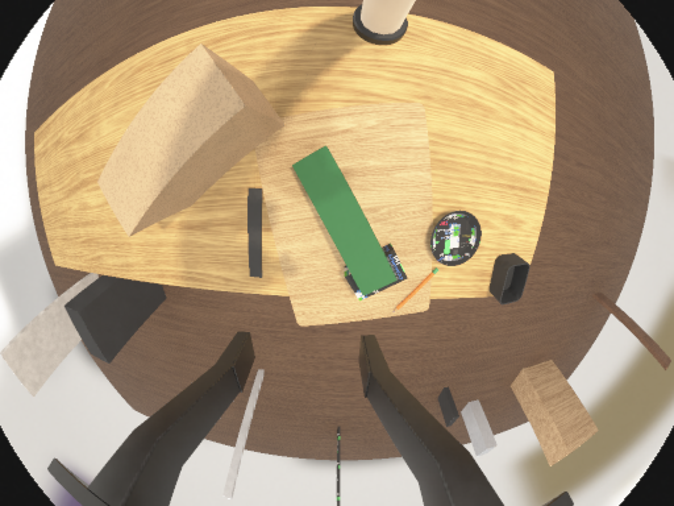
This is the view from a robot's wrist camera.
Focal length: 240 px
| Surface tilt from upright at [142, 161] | 90 deg |
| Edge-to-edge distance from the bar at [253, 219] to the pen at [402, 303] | 10.8 inches |
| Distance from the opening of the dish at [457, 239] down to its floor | 0.6 inches |
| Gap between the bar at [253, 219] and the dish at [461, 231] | 11.7 inches |
